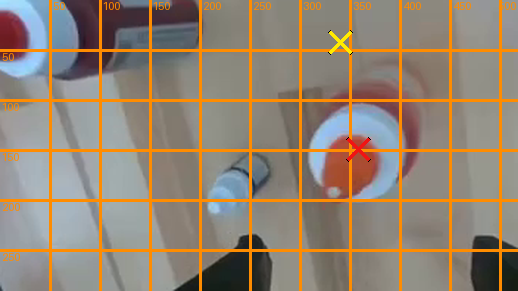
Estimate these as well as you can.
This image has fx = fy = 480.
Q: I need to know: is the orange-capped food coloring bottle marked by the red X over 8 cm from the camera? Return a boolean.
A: True
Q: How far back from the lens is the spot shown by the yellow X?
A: Around 22.1 cm.
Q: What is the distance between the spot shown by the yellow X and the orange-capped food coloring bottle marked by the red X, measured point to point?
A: Around 10.8 cm.
